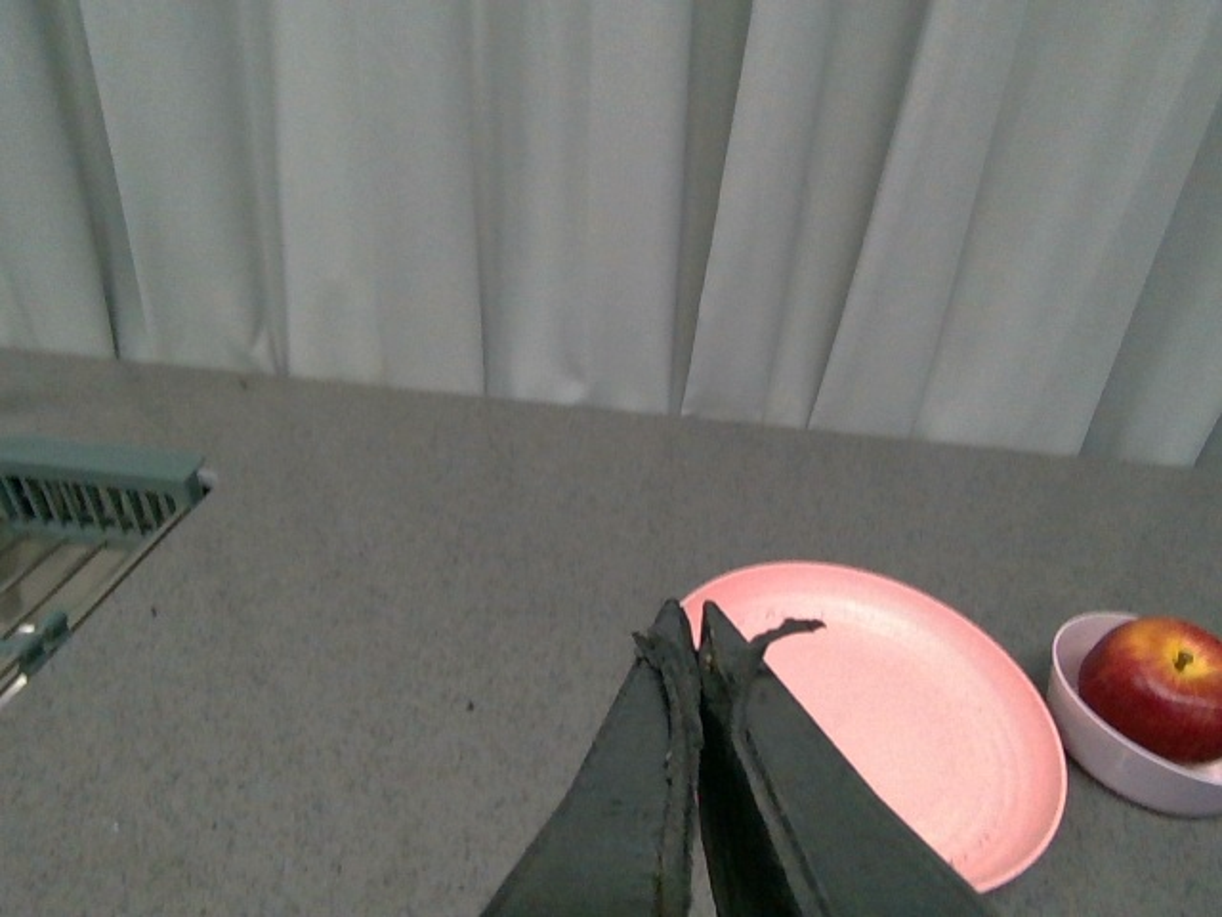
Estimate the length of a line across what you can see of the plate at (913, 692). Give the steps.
Real size ≈ 21.5 cm
Opposite edges: (765, 565), (1055, 828)
Size in pixels = sqrt((1055 - 765)^2 + (828 - 565)^2) = 391 px
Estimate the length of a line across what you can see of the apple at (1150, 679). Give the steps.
Real size ≈ 7.2 cm
Opposite edges: (1150, 618), (1150, 749)
Size in pixels = 749 - 618 = 131 px
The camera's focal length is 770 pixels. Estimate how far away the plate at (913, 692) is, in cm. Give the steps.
Depth = focal length * real size / size in pixels = 770 * 21.5 / 391 = 42.3 cm
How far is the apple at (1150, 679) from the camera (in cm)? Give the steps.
Depth = focal length * real size / size in pixels = 770 * 7.2 / 131 = 42.3 cm
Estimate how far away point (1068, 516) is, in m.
0.652
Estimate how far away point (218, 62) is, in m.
0.643
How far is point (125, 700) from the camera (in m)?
0.434
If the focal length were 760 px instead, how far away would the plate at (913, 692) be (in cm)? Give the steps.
Depth = focal length * real size / size in pixels = 760 * 21.5 / 391 = 41.8 cm
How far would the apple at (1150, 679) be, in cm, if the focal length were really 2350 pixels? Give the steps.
Depth = focal length * real size / size in pixels = 2350 * 7.2 / 131 = 129.2 cm
